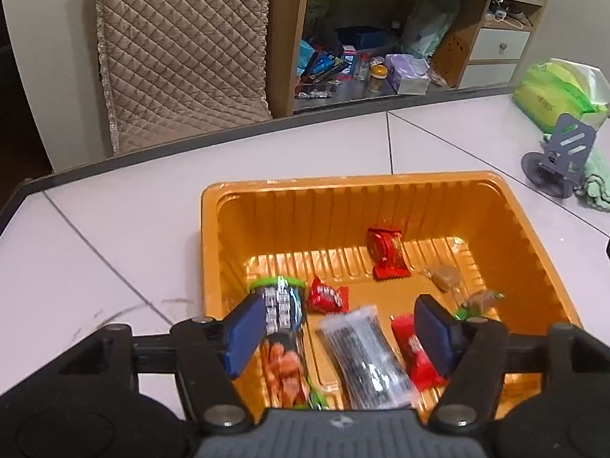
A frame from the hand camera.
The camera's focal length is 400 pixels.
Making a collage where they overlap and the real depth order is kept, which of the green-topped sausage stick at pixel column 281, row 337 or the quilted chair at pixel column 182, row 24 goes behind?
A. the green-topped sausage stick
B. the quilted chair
B
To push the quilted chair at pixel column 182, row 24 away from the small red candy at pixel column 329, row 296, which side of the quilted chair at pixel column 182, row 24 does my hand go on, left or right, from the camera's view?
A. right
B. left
A
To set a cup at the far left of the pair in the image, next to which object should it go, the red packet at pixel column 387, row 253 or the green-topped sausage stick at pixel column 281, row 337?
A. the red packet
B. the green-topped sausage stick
B
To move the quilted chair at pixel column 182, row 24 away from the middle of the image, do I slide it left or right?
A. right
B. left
B
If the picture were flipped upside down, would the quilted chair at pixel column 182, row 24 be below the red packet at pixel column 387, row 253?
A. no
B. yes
B
